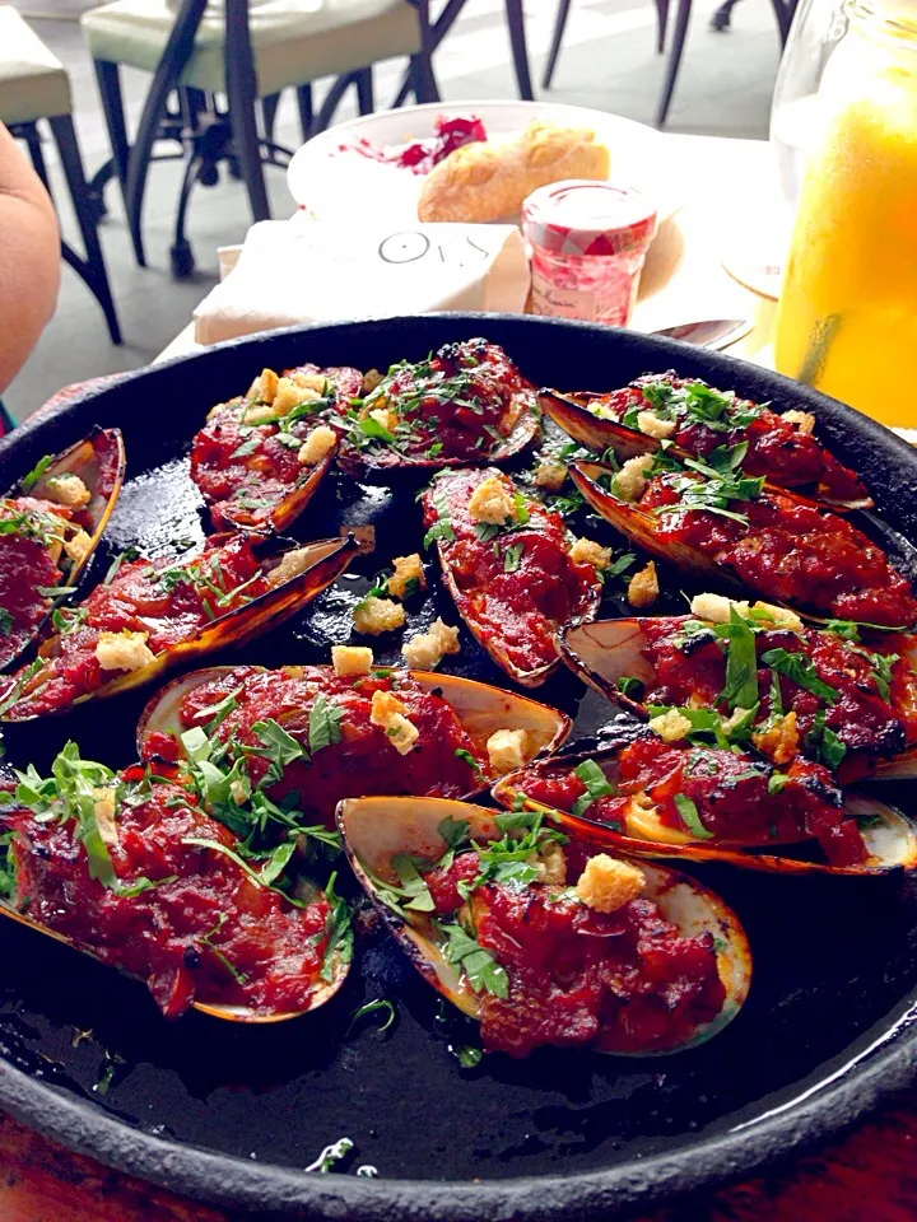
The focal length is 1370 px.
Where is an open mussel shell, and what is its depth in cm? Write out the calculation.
Location: (451, 689)
Endpoints: (149, 704), (569, 719)
Span in the image = sqrt((569 - 149)**2 + (719 - 704)**2) = 420 px
True span ~ 10.0 cm
Depth = focal length * true span / span in the image = 1370 * 10.0 / 420 = 32.6 cm
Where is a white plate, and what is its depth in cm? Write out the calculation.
Location: (401, 190)
Endpoints: (287, 171), (661, 144)
Span in the image = sqrt((661 - 287)**2 + (171 - 144)**2) = 375 px
True span ~ 14.8 cm
Depth = focal length * true span / span in the image = 1370 * 14.8 / 375 = 54.1 cm
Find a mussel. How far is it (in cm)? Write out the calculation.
Location: (355, 750)
Endpoints: (142, 716), (562, 742)
Span in the image = sqrt((562 - 142)**2 + (742 - 716)**2) = 421 px
True span ~ 9.9 cm
Depth = focal length * true span / span in the image = 1370 * 9.9 / 421 = 32.2 cm
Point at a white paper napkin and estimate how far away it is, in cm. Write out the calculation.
Location: (362, 275)
Endpoints: (204, 298), (527, 260)
Span in the image = sqrt((527 - 204)**2 + (298 - 260)**2) = 325 px
True span ~ 10.8 cm
Depth = focal length * true span / span in the image = 1370 * 10.8 / 325 = 45.5 cm
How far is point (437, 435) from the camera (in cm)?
39.1
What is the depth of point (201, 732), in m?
0.32
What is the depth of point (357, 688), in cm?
32.3
